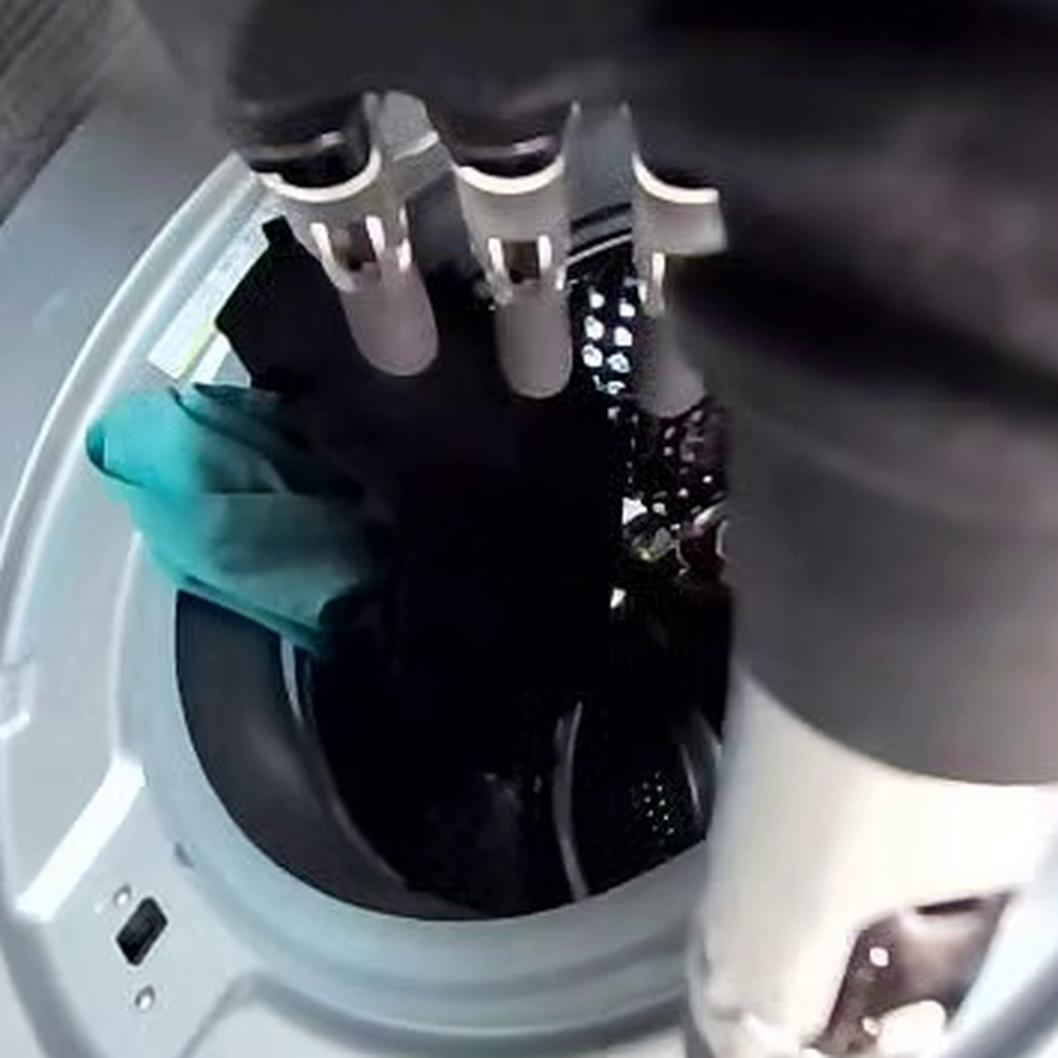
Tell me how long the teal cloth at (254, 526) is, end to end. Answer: It comes to about 0.112m.
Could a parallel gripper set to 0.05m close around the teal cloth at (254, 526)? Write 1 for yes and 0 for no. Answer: 0
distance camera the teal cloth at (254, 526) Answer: Estimated at 0.337m.
